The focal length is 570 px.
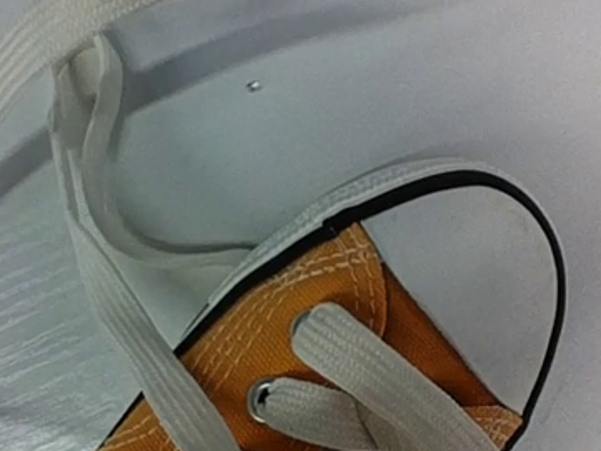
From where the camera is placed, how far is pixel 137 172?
0.162 meters

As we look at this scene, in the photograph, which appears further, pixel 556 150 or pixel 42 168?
pixel 556 150

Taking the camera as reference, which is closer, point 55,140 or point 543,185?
point 55,140

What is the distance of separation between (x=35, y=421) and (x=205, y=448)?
0.227 ft

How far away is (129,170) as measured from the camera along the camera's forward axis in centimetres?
16.2

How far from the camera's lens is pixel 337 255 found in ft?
0.412

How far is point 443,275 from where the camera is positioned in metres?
0.125

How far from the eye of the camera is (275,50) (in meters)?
0.176

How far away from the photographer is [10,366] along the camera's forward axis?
0.146 metres

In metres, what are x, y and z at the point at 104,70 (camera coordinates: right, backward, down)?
(-0.060, -0.166, -0.048)

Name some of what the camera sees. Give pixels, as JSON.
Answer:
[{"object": "lace", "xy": [150, 360]}]

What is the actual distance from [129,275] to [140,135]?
42mm

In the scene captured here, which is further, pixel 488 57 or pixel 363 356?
pixel 488 57

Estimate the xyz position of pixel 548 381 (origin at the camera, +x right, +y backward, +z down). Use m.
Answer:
(0.081, -0.171, 0.050)

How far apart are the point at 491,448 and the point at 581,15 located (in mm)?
175

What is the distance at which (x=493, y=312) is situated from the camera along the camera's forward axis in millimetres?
126

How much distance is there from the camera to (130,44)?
16.9 centimetres
